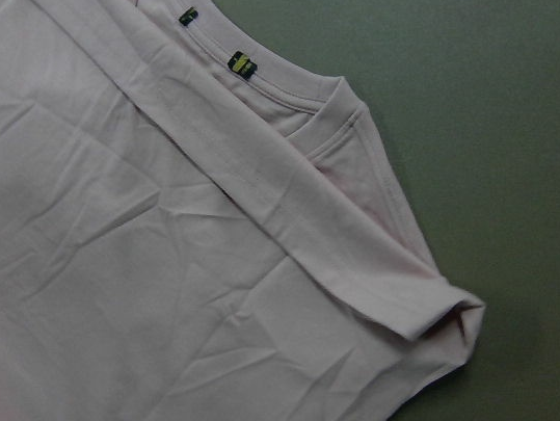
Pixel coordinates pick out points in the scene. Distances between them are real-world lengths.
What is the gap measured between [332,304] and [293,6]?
0.598 feet

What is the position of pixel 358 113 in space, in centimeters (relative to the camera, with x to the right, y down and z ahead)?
(4.6, -5.7, 28.5)

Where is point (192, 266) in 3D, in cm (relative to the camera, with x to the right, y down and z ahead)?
(-5.5, 3.6, 30.4)

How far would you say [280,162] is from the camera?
0.960 ft

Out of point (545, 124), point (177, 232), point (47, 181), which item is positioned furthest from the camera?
point (47, 181)

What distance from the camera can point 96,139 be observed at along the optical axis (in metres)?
0.323

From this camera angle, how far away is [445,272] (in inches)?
10.65

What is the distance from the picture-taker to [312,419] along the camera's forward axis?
0.285m

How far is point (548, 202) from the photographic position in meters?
0.259

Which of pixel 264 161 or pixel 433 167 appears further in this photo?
pixel 264 161

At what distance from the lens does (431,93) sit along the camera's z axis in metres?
0.275

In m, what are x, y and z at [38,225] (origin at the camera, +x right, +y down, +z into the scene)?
(-0.168, 0.010, 0.332)

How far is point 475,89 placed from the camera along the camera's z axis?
27.0cm

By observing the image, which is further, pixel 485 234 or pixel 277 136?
pixel 277 136

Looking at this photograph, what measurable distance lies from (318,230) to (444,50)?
4.90 inches

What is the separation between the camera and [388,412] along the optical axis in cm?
27.5

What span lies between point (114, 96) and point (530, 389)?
1.000ft

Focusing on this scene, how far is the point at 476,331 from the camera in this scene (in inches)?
10.34

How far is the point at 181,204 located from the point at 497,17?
213 mm

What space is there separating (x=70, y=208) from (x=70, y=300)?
6.3 cm

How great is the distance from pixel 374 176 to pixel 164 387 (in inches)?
7.40

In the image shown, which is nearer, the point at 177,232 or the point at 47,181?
the point at 177,232

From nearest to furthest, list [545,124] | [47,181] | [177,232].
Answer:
[545,124] < [177,232] < [47,181]
